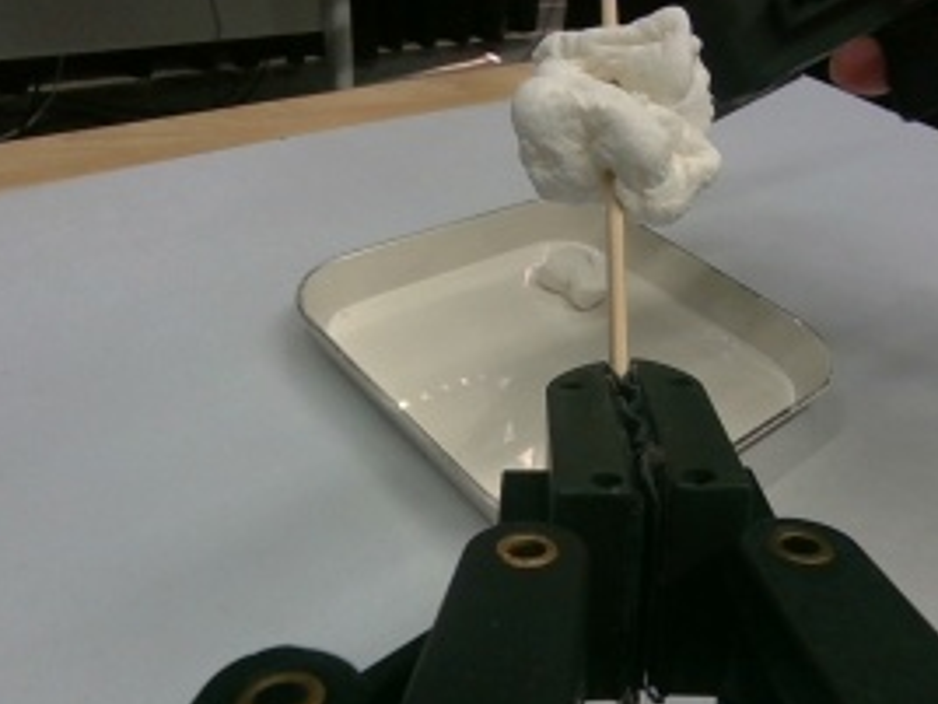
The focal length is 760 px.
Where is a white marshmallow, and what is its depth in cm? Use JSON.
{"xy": [610, 113], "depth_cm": 16.6}
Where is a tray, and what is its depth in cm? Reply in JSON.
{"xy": [435, 320], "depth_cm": 28.7}
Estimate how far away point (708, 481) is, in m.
0.08
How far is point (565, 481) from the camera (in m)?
0.08
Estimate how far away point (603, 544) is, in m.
0.08
